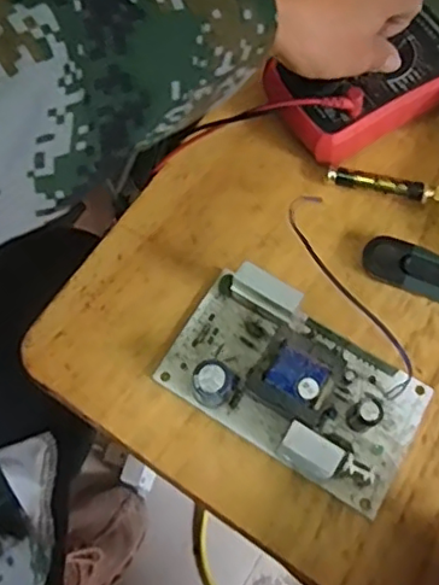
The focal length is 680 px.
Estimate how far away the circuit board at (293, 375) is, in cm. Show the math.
Endpoints: (189, 316), (406, 455)
True size ≈ 15.1 cm
Apparent size = √((406 - 189)² + (455 - 316)²) = 258 px
Depth = focal length · true size / apparent size = 680 · 15.1 / 258 = 39.8 cm
